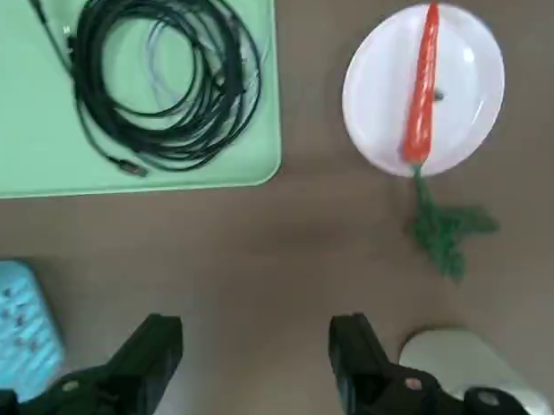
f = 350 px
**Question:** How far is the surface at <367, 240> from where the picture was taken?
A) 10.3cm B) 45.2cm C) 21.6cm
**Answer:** B

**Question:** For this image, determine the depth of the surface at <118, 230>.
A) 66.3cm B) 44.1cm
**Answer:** B

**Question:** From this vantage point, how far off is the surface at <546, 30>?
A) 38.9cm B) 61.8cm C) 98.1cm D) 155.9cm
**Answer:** A

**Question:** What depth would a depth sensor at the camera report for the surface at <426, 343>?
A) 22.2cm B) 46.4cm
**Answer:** B

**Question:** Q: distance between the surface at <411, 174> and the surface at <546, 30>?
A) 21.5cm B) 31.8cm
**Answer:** A

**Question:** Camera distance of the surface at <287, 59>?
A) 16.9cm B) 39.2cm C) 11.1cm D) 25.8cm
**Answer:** B

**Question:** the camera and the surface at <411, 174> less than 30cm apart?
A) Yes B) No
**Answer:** B

